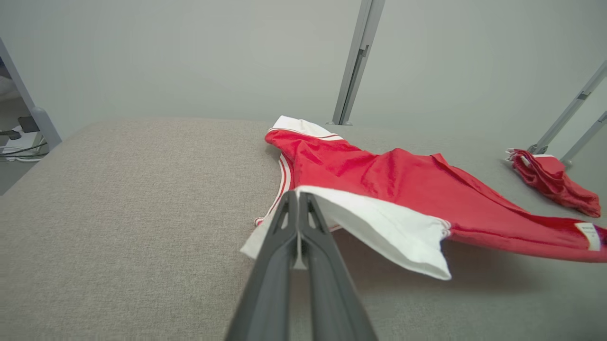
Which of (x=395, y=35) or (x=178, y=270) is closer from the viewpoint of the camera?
(x=178, y=270)

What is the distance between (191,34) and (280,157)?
51.6cm

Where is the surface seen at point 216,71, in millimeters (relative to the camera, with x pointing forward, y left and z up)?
(707, 273, 342)

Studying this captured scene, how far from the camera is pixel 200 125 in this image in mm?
476

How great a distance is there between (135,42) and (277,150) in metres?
0.58

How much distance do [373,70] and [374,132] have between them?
0.35m

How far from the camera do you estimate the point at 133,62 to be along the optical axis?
65.5 centimetres

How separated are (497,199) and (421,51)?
0.61 meters

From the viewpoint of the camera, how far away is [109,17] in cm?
57.7

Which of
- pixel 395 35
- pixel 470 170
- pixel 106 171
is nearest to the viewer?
pixel 106 171

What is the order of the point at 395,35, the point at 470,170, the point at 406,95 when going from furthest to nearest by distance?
the point at 406,95 > the point at 395,35 > the point at 470,170

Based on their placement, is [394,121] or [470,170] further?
[394,121]

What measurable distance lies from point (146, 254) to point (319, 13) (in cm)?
72.3

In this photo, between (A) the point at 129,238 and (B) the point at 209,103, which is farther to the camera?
(B) the point at 209,103

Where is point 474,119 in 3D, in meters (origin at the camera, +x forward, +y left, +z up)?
(0.958, -0.717, 0.265)

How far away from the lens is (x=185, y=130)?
0.45 meters

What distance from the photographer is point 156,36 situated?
623mm

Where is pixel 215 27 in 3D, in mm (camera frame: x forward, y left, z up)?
(633, 250, 432)

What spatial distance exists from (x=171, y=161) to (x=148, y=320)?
23.6 centimetres

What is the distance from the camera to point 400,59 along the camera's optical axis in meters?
0.77

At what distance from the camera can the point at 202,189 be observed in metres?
0.32

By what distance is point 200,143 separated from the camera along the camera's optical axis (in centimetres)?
41.3

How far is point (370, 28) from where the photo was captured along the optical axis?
69.6 centimetres
